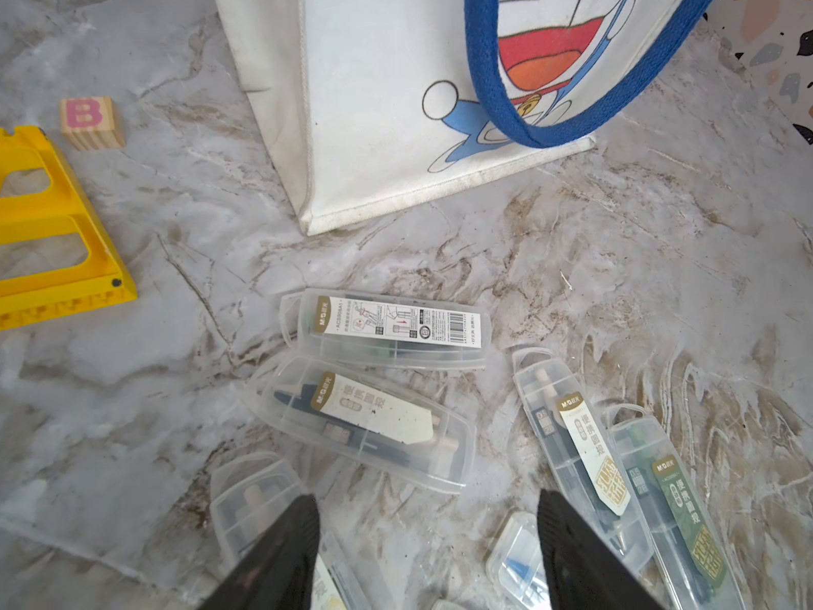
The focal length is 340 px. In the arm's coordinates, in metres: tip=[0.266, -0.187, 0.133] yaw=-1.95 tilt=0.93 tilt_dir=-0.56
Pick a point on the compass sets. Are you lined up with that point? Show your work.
Compass sets: pixel (318, 411)
Where the gripper would land, going straight down: (382, 499)
Offset right in the picture ≈ -0.043 m
Offset up in the picture ≈ 0.045 m
Picture right, in the arm's axes = (cos(yaw), sin(yaw)) = (cos(-1.95), sin(-1.95)) = (-0.370, -0.929)
Picture up, in the arm's axes = (-sin(yaw), cos(yaw)) = (0.929, -0.370)
Move = offset right × picture right + offset up × picture up = -0.043 × (-0.370, -0.929) + 0.045 × (0.929, -0.370) = (0.058, 0.023) m
Goal = tip + move = (0.266, -0.187) + (0.058, 0.023) = (0.324, -0.164) m
Distance to move = √(0.058² + 0.023²) = 0.062 m
Lined up (within 0.02 m)? 0.062 ≥ 0.02, so no
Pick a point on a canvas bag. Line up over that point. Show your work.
Canvas bag: pixel (371, 103)
Where the gripper would land, going straight down: (382, 499)
Offset right in the picture ≈ -0.029 m
Offset up in the picture ≈ 0.194 m
Picture right, in the arm's axes = (cos(yaw), sin(yaw)) = (cos(-1.95), sin(-1.95)) = (-0.370, -0.929)
Picture up, in the arm's axes = (-sin(yaw), cos(yaw)) = (0.929, -0.370)
Move = offset right × picture right + offset up × picture up = -0.029 × (-0.370, -0.929) + 0.194 × (0.929, -0.370) = (0.191, -0.045) m
Goal = tip + move = (0.266, -0.187) + (0.191, -0.045) = (0.457, -0.232) m
Distance to move = √(0.191² + (-0.045)²) = 0.196 m
Lined up before the move (within 0.02 m)? 0.196 ≥ 0.02, so no
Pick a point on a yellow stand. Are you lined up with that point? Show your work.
Yellow stand: pixel (27, 236)
Where the gripper would land, going straight down: (382, 499)
Offset right in the picture ≈ -0.226 m
Offset up in the picture ≈ 0.137 m
Picture right, in the arm's axes = (cos(yaw), sin(yaw)) = (cos(-1.95), sin(-1.95)) = (-0.370, -0.929)
Picture up, in the arm's axes = (-sin(yaw), cos(yaw)) = (0.929, -0.370)
Move = offset right × picture right + offset up × picture up = -0.226 × (-0.370, -0.929) + 0.137 × (0.929, -0.370) = (0.211, 0.159) m
Goal = tip + move = (0.266, -0.187) + (0.211, 0.159) = (0.477, -0.028) m
Distance to move = √(0.211² + 0.159²) = 0.264 m
Lined up (within 0.02 m)? 0.264 ≥ 0.02, so no
